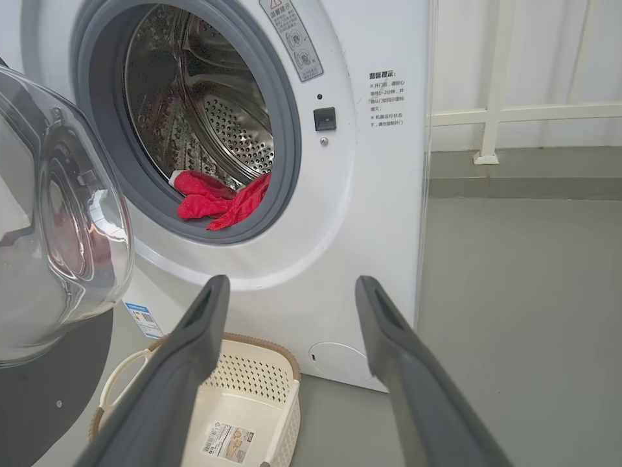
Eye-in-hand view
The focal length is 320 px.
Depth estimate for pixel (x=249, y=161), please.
I'd estimate 27.6 in.
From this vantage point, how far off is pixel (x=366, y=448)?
Roughly 17.7 in from the viewpoint.
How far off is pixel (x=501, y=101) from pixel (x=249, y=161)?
approx 26.5 in
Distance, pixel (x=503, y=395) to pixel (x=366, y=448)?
They're about 8.7 in apart.
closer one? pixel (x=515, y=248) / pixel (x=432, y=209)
Pixel (x=515, y=248) is nearer.
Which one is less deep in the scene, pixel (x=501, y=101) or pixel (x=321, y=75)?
Pixel (x=321, y=75), it seems.
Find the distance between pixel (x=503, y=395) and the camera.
That's 19.3 in.
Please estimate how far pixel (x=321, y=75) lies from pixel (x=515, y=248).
Around 27.4 in, point to point.
